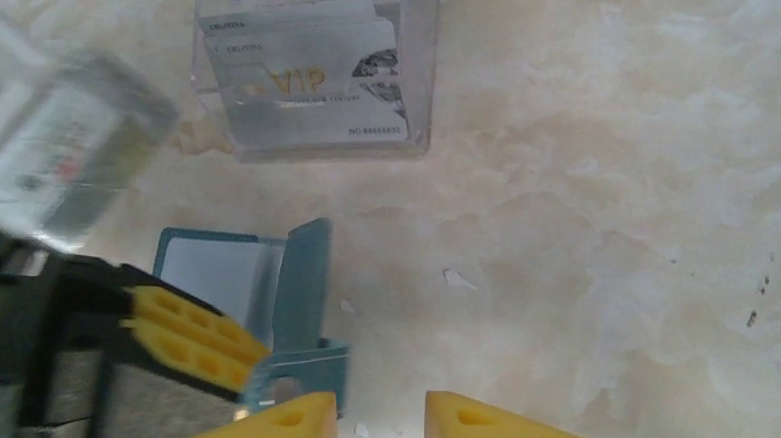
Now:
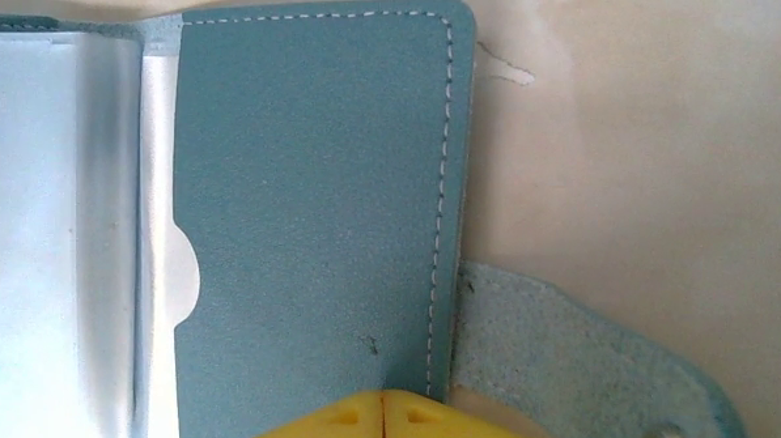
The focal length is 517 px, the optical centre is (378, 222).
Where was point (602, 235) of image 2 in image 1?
[503, 349]
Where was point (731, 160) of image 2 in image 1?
[544, 325]
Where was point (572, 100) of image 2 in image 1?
[493, 299]
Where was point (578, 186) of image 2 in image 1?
[495, 330]
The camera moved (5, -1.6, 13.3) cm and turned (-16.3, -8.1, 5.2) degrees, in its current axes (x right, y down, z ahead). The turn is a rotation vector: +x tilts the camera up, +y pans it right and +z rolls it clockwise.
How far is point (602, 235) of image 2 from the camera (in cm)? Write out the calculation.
Match in image 1: (503, 349)
Lens distortion: small
Corrected for the turn = (503, 349) rotated by (16.3, 8.1, -5.2) degrees = (584, 186)
Parallax in y = 186 - 235 = -49 px
Pixels from centre = 186 - 222 = -36 px
Depth = (focal length * move down - pixels from centre * move ahead) / parallax = (517 * (-1.6) - (-36) * 13.3) / (-49) = (-827.2 - (-478.8)) / (-49) = -348.4 / (-49) = 7.1 cm
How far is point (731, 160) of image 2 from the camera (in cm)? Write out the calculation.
Match in image 1: (544, 325)
Lens distortion: small
Corrected for the turn = (544, 325) rotated by (16.3, 8.1, -5.2) degrees = (629, 158)
Parallax in x = 629 - 731 = -102 px
Pixels from centre = 629 - 378 = 251 px
Depth = (focal length * move right - pixels from centre * move ahead) / parallax = (517 * 5 - 251 * 13.3) / (-102) = (2585 - 3338.3) / (-102) = -753.3 / (-102) = 7.4 cm
